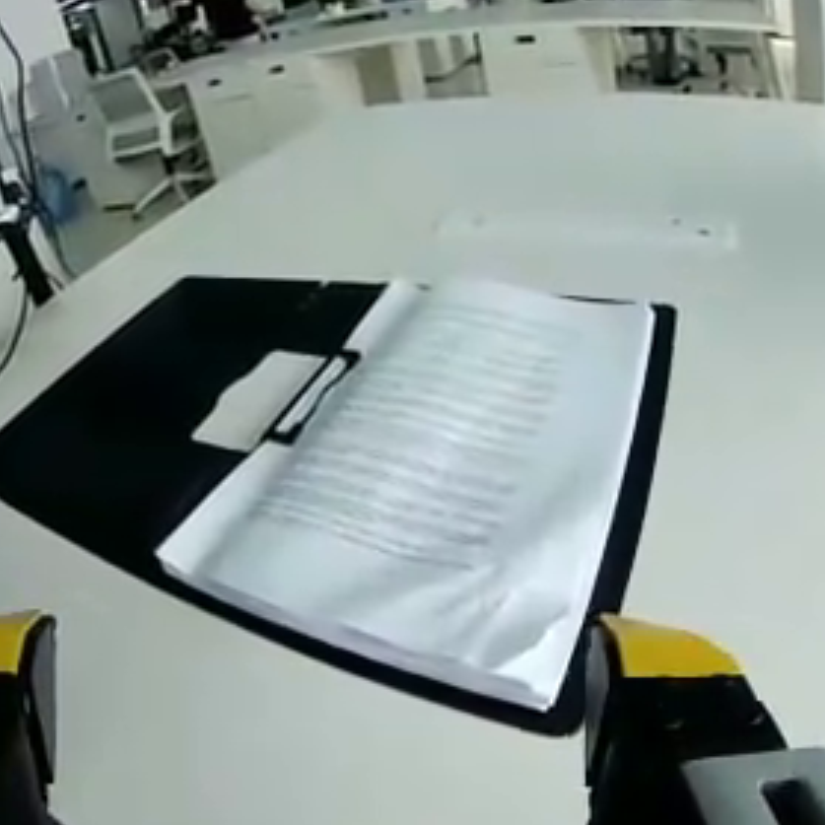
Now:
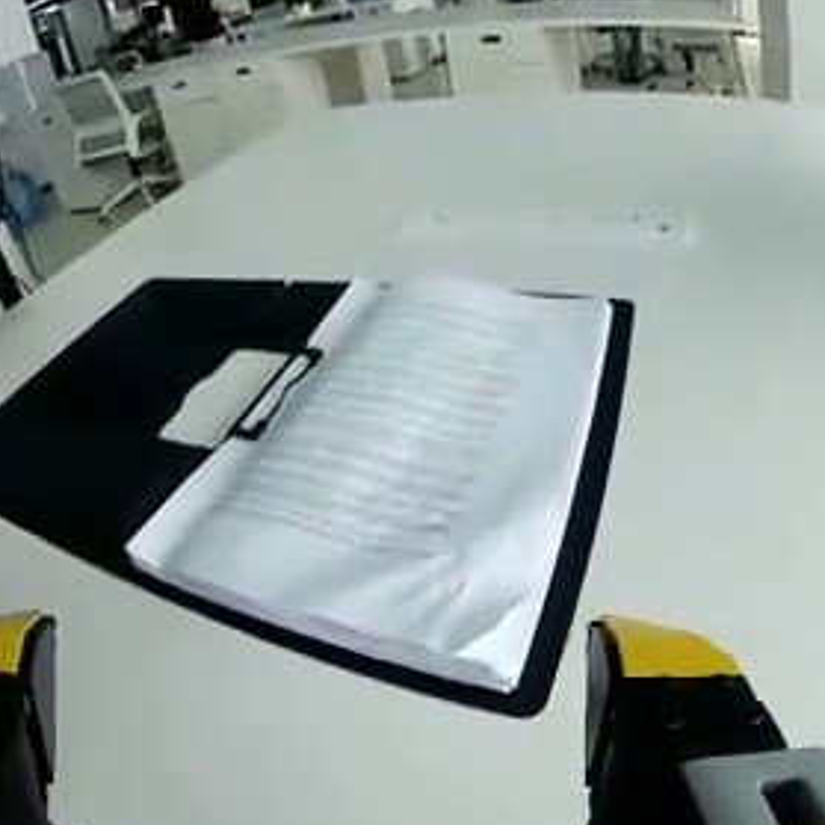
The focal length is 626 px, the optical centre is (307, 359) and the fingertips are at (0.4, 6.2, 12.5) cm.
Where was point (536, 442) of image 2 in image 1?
[578, 450]
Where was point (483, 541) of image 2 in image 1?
[523, 554]
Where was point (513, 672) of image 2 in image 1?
[550, 690]
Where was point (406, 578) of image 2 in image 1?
[445, 590]
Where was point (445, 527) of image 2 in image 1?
[484, 539]
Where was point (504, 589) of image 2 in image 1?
[544, 605]
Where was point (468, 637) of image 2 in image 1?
[507, 653]
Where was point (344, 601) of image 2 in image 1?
[380, 613]
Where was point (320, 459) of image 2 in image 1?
[357, 465]
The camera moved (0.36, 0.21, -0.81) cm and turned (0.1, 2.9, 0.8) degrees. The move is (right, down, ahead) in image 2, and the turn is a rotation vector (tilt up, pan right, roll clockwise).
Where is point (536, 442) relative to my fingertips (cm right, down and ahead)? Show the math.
In image 1: (578, 450)
Lens distortion: too large to triangulate
Depth ≈ 32.4 cm
Right of the camera ≈ 12.5 cm
Down from the camera ≈ 4.5 cm
From the fingertips = (right, down, depth) − fingertips = (12.5, 4.5, 32.4) − (0.4, 6.2, 12.5) = (12.1, -1.7, 19.9) cm
Between the fingers? no
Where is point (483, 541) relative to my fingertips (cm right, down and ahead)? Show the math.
In image 1: (523, 554)
Lens distortion: too large to triangulate
Depth ≈ 27.3 cm
Right of the camera ≈ 8.1 cm
Down from the camera ≈ 8.4 cm
From the fingertips = (right, down, depth) − fingertips = (8.1, 8.4, 27.3) − (0.4, 6.2, 12.5) = (7.7, 2.2, 14.8) cm
Between the fingers? no
